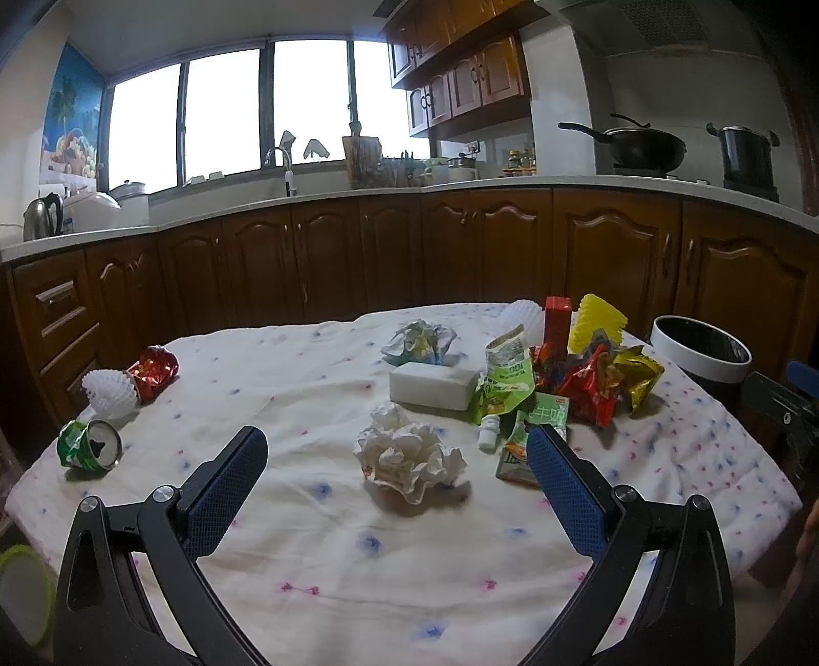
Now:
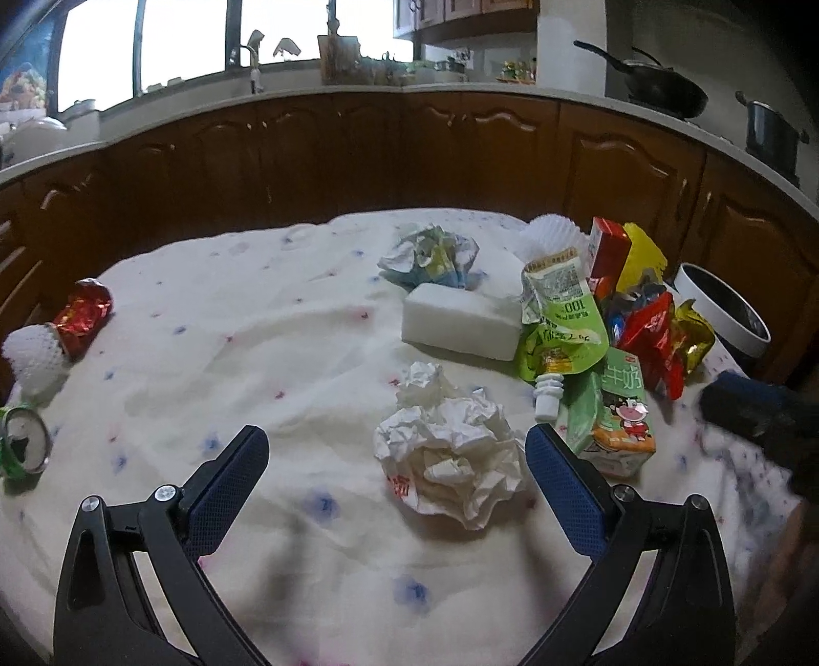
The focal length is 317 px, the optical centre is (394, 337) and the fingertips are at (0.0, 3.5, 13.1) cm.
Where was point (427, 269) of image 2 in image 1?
[414, 353]
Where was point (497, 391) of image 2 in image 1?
[452, 429]
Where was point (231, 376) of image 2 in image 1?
[270, 422]
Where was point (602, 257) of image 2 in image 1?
[548, 328]
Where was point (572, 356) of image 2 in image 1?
[505, 402]
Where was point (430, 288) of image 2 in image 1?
[411, 365]
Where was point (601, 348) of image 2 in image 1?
[526, 393]
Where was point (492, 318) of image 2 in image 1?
[448, 381]
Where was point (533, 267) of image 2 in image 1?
[493, 344]
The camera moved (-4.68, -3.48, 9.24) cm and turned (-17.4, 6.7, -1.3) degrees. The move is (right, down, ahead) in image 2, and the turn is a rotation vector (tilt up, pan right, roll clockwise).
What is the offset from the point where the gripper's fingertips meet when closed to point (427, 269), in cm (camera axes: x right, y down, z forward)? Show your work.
In image 1: (414, 353)
Lens distortion: small
Without the rotation = (414, 353) rotated by (17.4, -6.7, 1.3) degrees = (377, 255)
Shift in x = 377 - 427 = -50 px
Pixels from centre = 377 - 394 = -17 px
Depth = (focal length × move right - pixels from centre × move ahead) / shift = (317 × (-4.68) - (-17) × 9.24) / (-50) = (-1483.56 - (-157.08)) / (-50) = -1326.48 / (-50) = 26.5 cm
Right of the camera = (x - centre x) × depth / focal length = (427 - 394) × 26.5 / 317 = 2.8 cm
Down from the camera = (y - centre y) × depth / focal length = (269 - 337) × 26.5 / 317 = -5.7 cm
From the fingertips = (right, down, depth) - fingertips = (2.8, -5.7, 26.5) - (0.0, 3.5, 13.1) = (2.8, -9.2, 13.4) cm
Between the fingers? no
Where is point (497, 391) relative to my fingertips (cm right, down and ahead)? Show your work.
In image 1: (452, 429)
Lens distortion: small
Without the rotation = (452, 429) rotated by (17.4, -6.7, 1.3) degrees = (412, 330)
Shift in x = 412 - 497 = -85 px
Pixels from centre = 412 - 394 = 18 px
Depth = (focal length × move right - pixels from centre × move ahead) / shift = (317 × (-4.68) - 18 × 9.24) / (-85) = (-1483.56 - 166.32) / (-85) = -1649.88 / (-85) = 19.4 cm
Right of the camera ≈ 6.7 cm
Down from the camera ≈ 3.4 cm
From the fingertips = (right, down, depth) - fingertips = (6.7, 3.4, 19.4) - (0.0, 3.5, 13.1) = (6.7, -0.1, 6.3) cm
Between the fingers? no
